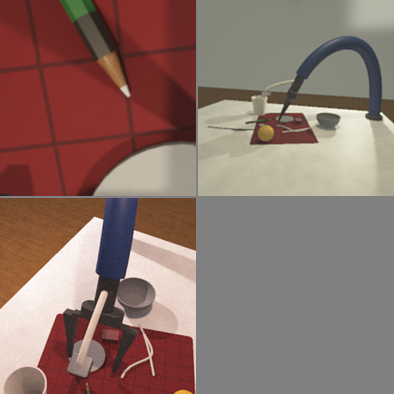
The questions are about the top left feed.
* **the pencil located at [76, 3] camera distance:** 11 cm
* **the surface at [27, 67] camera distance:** 13 cm
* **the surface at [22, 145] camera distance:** 13 cm
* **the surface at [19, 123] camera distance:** 13 cm
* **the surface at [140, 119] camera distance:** 13 cm
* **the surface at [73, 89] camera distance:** 13 cm
